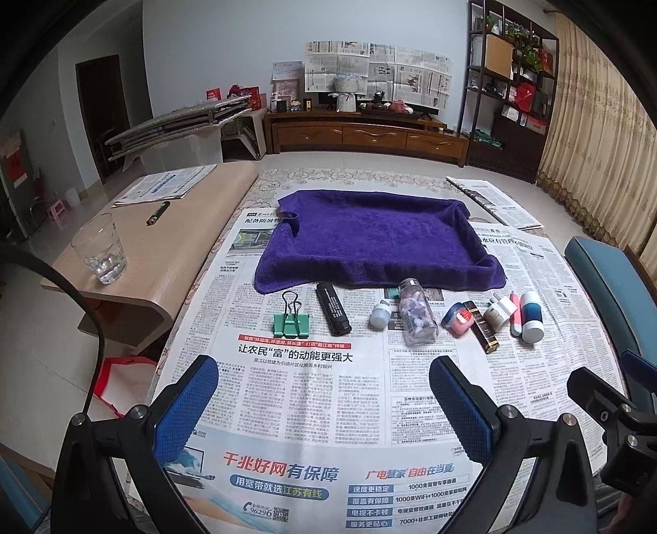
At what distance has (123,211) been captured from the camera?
1.476 feet

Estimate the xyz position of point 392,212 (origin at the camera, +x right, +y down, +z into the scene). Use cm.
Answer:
(13.5, -14.5, 47.5)

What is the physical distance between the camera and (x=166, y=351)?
0.889 ft

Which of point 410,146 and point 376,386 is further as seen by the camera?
point 410,146

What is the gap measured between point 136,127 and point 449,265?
1744 mm

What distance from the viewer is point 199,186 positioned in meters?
0.501

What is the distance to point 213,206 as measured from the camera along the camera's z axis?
0.438 m

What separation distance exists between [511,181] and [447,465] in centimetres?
274.0

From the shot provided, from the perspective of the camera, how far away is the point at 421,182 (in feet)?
1.985

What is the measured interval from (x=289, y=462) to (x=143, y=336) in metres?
0.369

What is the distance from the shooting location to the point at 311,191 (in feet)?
1.551

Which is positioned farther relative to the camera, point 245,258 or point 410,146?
point 410,146

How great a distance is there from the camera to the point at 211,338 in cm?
28.7

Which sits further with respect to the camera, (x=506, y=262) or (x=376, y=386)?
(x=506, y=262)

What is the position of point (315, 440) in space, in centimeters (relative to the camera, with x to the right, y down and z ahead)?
(-0.8, 14.8, 20.9)

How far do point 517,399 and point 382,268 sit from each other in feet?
0.825

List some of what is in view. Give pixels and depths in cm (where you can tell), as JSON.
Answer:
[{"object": "blue-white bottle", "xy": [531, 318], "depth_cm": 26.4}, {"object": "drinking glass", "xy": [100, 254]}, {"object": "dark gold-lettered tube", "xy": [484, 328], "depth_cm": 28.0}, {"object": "small white USB lamp", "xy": [378, 316], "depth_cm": 28.9}, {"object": "clear pill bottle", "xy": [416, 312]}, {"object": "low wooden side table", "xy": [164, 246], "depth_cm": 35.0}]

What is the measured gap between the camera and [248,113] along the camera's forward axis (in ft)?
5.522
